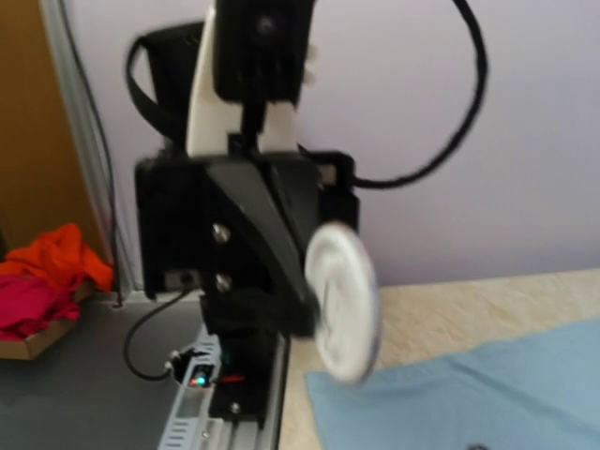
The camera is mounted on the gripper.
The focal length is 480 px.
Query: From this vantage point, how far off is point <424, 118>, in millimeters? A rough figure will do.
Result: It's about 683mm away.
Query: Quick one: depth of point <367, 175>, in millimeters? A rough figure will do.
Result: 729mm from the camera.
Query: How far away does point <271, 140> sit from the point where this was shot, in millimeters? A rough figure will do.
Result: 218mm.
